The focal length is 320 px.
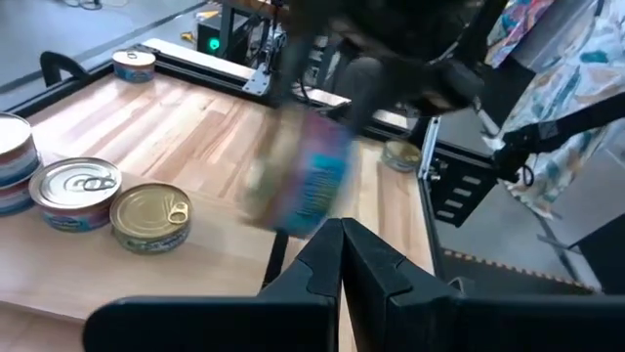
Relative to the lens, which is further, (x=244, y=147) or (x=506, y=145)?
(x=506, y=145)

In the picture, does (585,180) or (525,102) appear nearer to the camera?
(585,180)

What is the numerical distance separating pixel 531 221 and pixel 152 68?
2.522 metres

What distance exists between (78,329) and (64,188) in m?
0.149

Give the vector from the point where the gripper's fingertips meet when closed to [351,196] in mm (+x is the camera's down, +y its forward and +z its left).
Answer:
(14, 492, -59)

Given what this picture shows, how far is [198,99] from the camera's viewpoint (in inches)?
28.61

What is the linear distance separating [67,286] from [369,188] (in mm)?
490

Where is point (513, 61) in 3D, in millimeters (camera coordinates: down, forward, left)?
(-1291, 3443, -2185)

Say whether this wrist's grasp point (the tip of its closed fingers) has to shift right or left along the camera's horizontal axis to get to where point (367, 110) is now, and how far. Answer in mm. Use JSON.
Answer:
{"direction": "right", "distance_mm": 25}

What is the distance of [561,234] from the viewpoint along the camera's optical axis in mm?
2219

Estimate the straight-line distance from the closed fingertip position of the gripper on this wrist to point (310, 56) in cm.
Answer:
13.2

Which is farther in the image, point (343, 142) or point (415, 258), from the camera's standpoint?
point (415, 258)

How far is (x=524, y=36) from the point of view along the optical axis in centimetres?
338.4

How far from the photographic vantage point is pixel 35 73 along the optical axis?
2174mm

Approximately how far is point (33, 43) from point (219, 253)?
3.159m

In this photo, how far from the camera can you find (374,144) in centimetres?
77.7

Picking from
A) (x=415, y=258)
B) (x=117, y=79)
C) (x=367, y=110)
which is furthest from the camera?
(x=117, y=79)

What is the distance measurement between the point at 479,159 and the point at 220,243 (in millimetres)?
702

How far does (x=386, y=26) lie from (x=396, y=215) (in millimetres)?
435

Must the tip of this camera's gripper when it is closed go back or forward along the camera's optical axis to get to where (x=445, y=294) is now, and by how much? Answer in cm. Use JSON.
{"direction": "back", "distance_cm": 5.2}

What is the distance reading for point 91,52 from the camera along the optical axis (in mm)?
2587

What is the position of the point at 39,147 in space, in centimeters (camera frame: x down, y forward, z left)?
(-5.0, 49.4, 43.4)

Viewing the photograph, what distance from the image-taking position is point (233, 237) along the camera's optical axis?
1.331ft

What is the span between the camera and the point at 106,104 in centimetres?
62.4

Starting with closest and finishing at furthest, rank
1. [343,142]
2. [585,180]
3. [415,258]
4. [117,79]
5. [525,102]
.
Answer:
[343,142] → [415,258] → [117,79] → [585,180] → [525,102]

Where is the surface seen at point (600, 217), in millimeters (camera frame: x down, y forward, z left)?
(313, 2514, -2297)

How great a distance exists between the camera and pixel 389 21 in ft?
0.672
